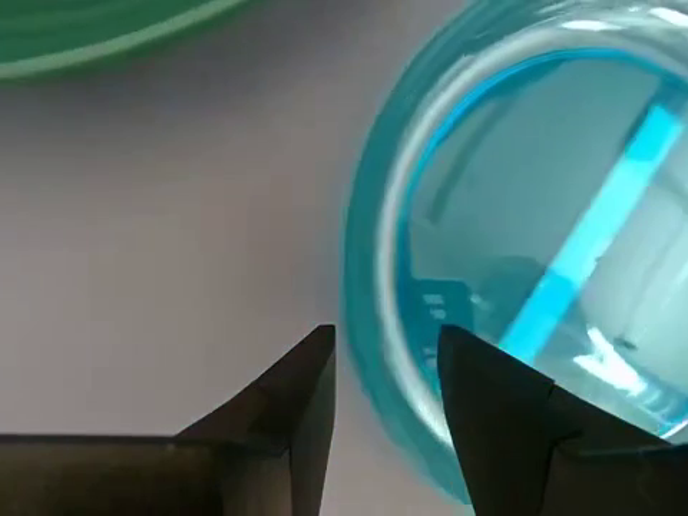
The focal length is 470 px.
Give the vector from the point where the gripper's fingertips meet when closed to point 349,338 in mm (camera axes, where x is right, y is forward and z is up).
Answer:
(-8, 23, -3)

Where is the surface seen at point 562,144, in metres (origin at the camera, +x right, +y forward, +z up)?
(0.063, 0.134, 0.033)

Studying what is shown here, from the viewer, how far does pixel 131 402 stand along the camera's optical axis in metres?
0.129

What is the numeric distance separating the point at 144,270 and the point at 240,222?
0.029 m

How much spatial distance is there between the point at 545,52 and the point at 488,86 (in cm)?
1.9

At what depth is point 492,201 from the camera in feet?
0.436

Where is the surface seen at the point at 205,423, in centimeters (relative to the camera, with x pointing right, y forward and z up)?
(-1.9, 6.2, -2.2)

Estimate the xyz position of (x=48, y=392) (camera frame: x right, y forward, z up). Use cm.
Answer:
(-8.1, 12.5, -3.7)

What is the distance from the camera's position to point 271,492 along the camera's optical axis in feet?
0.156

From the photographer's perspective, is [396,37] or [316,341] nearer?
[316,341]

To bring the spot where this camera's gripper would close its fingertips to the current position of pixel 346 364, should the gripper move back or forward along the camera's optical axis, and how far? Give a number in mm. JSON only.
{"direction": "forward", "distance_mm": 24}

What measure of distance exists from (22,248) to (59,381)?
0.123 feet

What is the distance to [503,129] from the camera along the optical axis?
0.433 feet

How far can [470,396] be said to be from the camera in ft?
0.275

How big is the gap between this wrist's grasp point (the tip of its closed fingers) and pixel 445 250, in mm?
37

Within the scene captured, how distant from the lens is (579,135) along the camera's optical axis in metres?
0.135

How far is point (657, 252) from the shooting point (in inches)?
5.54

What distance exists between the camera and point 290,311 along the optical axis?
13.1cm

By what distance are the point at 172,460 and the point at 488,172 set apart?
0.388 feet

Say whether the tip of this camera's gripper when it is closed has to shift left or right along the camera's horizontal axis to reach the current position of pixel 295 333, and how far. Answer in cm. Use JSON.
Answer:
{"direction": "left", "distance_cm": 2.3}

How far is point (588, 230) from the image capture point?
0.137 m

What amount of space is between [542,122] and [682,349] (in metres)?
0.084

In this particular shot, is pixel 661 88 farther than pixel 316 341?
Yes

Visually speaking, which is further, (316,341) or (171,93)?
(171,93)
